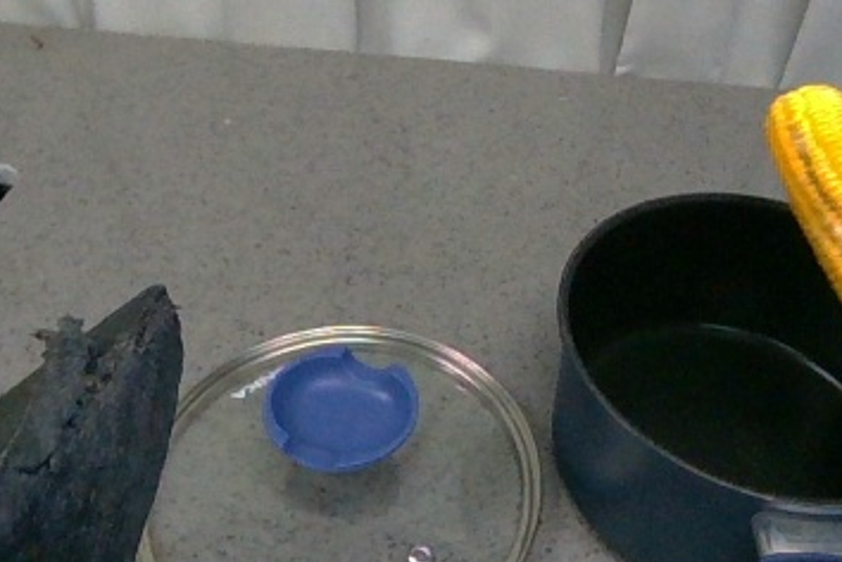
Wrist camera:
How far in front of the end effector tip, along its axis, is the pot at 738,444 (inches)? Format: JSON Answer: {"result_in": 8.9}
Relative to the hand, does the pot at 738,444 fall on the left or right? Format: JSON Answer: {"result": "right"}
